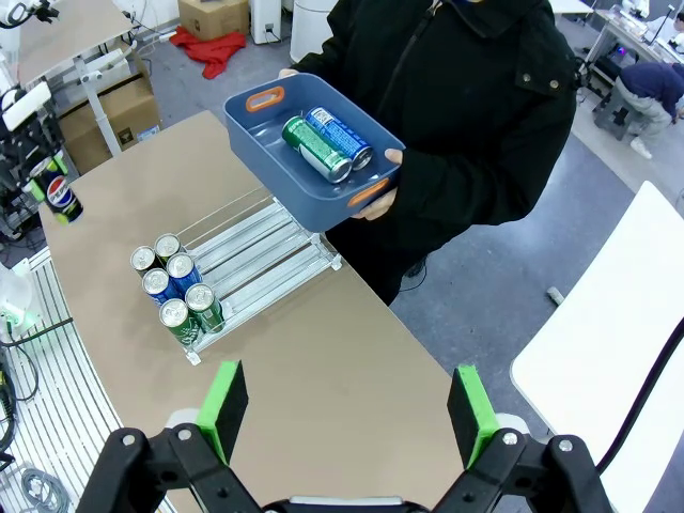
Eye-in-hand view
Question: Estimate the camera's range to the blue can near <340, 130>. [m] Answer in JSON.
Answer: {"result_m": 0.634}

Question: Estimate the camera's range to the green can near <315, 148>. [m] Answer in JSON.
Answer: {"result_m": 0.622}

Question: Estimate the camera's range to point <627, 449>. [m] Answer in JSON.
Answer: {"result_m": 0.690}

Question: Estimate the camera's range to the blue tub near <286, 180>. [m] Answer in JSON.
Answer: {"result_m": 0.545}

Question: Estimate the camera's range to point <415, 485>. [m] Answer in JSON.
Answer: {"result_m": 0.638}

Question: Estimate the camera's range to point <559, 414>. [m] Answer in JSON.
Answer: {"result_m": 0.732}

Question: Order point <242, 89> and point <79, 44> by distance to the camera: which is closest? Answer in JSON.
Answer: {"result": "point <79, 44>"}

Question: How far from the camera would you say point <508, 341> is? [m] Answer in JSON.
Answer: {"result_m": 1.771}

